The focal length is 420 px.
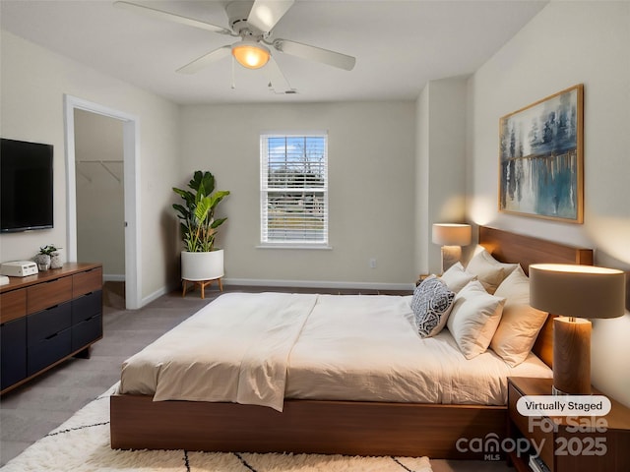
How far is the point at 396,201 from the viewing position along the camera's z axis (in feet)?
19.1

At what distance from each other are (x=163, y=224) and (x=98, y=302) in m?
2.13

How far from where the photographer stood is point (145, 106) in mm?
5078

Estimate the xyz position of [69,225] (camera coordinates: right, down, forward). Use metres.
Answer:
(-2.19, -0.09, 3.78)

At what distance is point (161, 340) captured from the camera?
2506 millimetres

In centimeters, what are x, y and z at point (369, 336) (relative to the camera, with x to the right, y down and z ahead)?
(33, 60, 254)

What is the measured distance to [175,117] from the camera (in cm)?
595

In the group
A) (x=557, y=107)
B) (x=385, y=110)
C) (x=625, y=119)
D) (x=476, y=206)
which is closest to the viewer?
(x=625, y=119)

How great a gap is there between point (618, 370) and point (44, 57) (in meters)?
4.51

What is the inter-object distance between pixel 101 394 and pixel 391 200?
418 centimetres

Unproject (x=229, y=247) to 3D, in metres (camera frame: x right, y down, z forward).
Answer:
(-1.23, 0.16, 6.14)

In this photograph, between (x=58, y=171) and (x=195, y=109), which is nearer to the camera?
(x=58, y=171)

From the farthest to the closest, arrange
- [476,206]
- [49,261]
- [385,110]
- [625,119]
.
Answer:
[385,110]
[476,206]
[49,261]
[625,119]

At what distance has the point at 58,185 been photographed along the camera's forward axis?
368cm

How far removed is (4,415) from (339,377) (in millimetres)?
2106

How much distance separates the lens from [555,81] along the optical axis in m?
2.63

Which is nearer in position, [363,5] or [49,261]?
[363,5]

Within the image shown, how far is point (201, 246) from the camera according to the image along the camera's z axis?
18.5 ft

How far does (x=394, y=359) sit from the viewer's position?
223cm

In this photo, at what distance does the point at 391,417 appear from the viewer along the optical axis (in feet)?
7.01

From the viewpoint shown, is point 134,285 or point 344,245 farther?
point 344,245

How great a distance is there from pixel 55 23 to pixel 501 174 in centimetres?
360

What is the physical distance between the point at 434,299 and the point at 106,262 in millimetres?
5554
